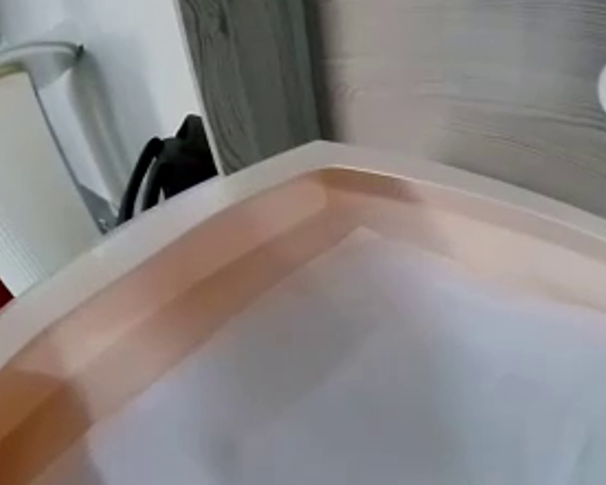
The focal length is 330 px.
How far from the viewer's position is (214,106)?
330mm

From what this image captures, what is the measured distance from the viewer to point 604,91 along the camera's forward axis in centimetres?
17.7

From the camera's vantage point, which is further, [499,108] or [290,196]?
[499,108]

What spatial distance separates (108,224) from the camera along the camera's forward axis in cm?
176.5

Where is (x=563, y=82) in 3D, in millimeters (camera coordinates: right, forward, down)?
(174, 199, -129)

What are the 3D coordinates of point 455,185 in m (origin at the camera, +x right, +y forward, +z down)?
(0.078, 0.168, -0.033)

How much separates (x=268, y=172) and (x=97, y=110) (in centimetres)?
127.3

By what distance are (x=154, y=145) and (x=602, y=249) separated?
0.61 meters

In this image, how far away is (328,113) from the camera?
1.293ft

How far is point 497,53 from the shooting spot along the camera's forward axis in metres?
0.23

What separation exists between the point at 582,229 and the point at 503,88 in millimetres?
163

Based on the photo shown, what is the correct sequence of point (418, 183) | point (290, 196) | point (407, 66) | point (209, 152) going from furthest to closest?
point (209, 152)
point (407, 66)
point (290, 196)
point (418, 183)

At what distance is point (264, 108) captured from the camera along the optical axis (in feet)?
1.20

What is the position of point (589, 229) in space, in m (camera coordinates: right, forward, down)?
(0.129, 0.124, -0.015)

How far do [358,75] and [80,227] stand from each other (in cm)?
86.5

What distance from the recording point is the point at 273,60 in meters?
0.35

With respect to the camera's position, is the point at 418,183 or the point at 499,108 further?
the point at 499,108

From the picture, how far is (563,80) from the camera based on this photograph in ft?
0.65

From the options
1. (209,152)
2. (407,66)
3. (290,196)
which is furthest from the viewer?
(209,152)

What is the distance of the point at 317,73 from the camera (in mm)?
380

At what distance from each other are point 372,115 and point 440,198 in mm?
204

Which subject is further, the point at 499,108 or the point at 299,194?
the point at 499,108

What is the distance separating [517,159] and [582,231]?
0.15m
